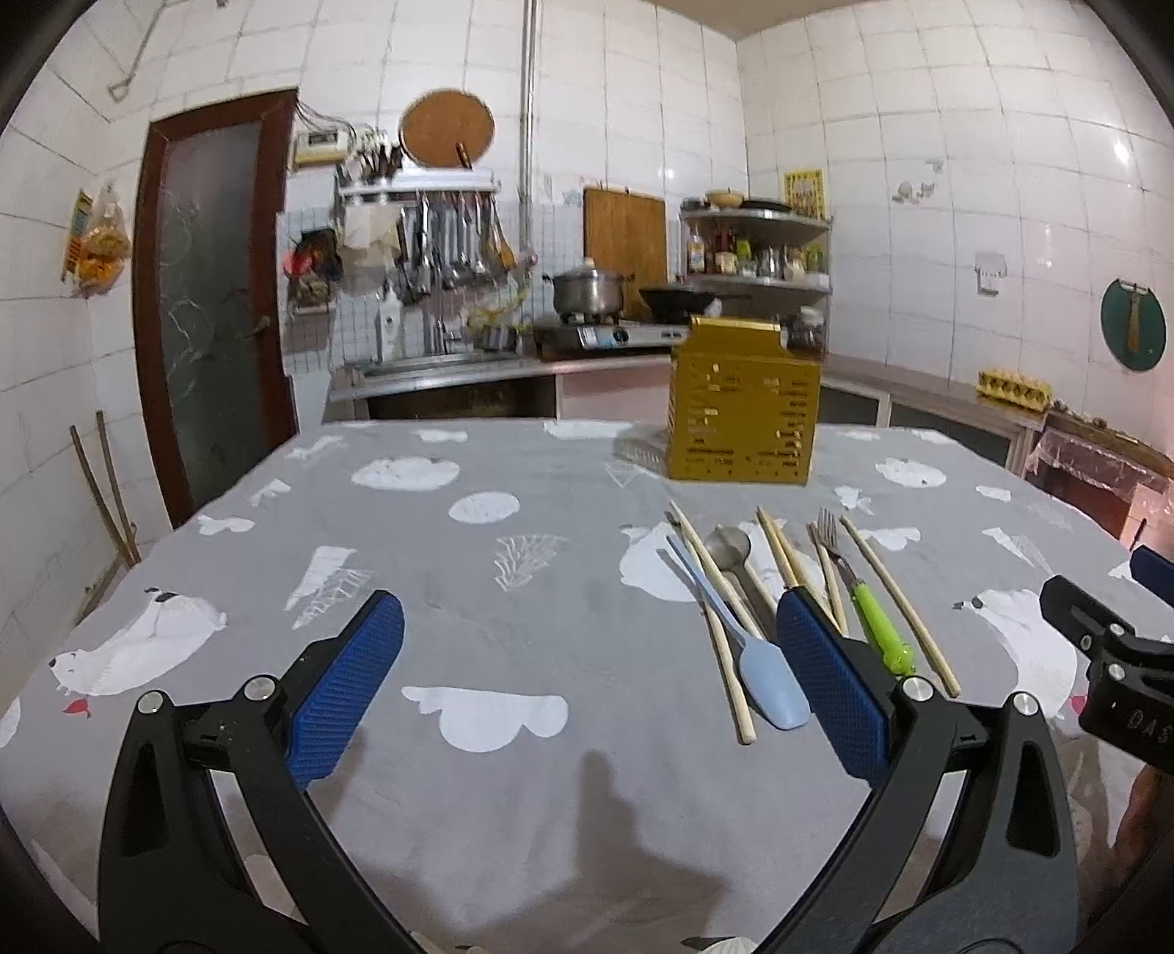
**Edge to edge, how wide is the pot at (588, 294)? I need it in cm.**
Best guess: 23.3cm.

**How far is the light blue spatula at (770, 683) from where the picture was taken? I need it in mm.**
About 189mm.

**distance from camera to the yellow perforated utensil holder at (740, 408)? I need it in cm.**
Its depth is about 42.7cm.

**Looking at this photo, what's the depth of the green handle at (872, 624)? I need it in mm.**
About 224mm from the camera.

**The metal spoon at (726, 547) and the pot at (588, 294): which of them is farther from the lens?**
My answer is the pot.

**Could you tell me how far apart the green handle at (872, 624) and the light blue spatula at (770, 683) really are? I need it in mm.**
~92mm

